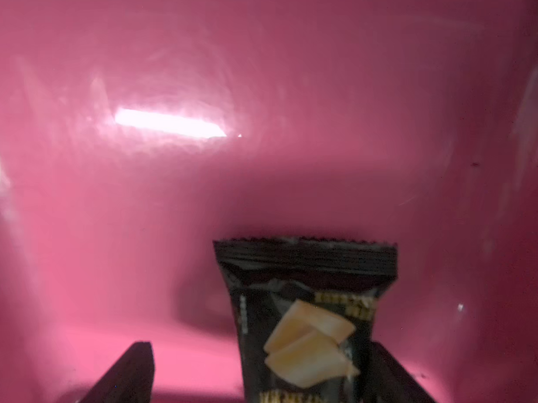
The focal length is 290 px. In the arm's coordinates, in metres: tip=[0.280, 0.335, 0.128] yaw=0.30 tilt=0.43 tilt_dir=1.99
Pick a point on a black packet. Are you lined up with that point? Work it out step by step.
Black packet: pixel (305, 330)
Where the gripper would land: (255, 356)
Error right in the picture ≈ 0.015 m
Error up in the picture ≈ 0.014 m
Picture right, in the arm's axes = (cos(yaw), sin(yaw)) = (cos(0.30), sin(0.30)) = (0.955, 0.296)
Picture up, in the arm's axes = (-sin(yaw), cos(yaw)) = (-0.296, 0.955)
Move = error right × picture right + error up × picture up = 0.015 × (0.955, 0.296) + 0.014 × (-0.296, 0.955) = (0.010, 0.018) m
Goal = tip + move = (0.280, 0.335) + (0.010, 0.018) = (0.290, 0.353) m
Distance to move = √(0.010² + 0.018²) = 0.021 m
Lined up (within 0.02 m)? 0.021 ≥ 0.02, so no
